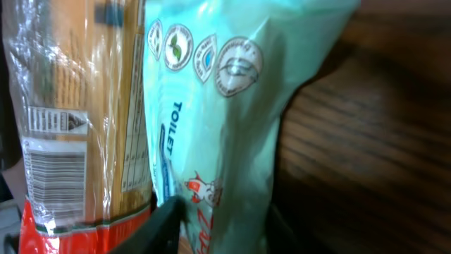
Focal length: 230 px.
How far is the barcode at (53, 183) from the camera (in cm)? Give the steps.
Actual size ≈ 2.5 cm
Endpoints: (28, 183), (84, 183)
Size in the image = 84 - 28 = 56 px
Distance from the camera = focal length · actual size / size in the image = 230 · 2.5 / 56 = 10.3 cm
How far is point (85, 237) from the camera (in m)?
0.12
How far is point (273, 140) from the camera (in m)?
0.08
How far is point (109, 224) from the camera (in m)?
0.12
